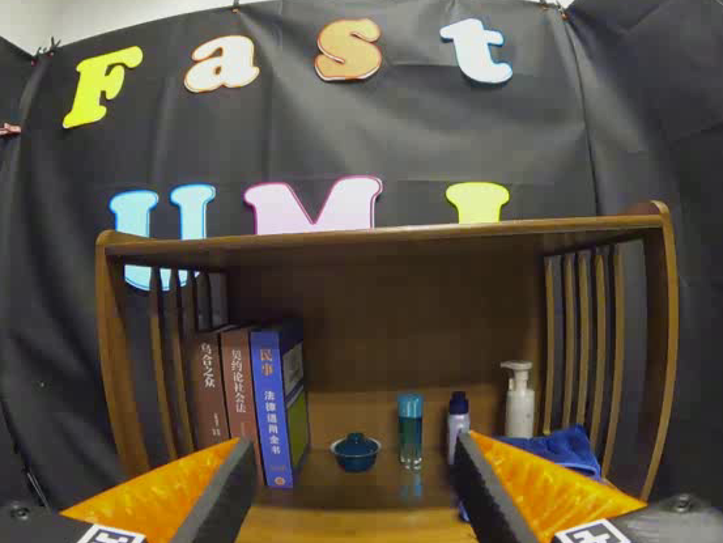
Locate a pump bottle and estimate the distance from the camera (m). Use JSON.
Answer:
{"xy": [519, 401], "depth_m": 0.573}

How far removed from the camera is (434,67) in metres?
1.105

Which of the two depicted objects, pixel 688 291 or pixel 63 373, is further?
pixel 63 373

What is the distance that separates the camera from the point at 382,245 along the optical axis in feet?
1.285

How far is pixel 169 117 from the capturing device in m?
1.068

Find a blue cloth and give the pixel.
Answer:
(554, 452)

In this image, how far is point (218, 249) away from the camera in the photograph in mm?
367

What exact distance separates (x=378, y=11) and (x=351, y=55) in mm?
251

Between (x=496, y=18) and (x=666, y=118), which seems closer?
(x=666, y=118)

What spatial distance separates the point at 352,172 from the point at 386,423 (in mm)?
700

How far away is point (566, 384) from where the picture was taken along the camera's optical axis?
0.552 meters

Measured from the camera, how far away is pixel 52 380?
96.9 cm

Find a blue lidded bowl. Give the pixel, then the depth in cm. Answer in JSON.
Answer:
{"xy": [357, 452], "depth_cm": 56.5}

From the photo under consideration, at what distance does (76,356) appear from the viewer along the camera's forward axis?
99.3 cm

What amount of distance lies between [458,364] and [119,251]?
1.755 ft

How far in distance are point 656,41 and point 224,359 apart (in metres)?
1.372

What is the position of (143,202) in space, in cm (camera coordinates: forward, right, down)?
(102.5, -58.3, -21.0)

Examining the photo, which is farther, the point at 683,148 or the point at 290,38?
the point at 290,38

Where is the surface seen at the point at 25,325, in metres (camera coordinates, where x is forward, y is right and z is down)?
(0.954, -0.976, 0.187)

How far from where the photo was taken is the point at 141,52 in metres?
1.089

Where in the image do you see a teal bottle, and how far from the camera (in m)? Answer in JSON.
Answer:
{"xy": [411, 429], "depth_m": 0.577}
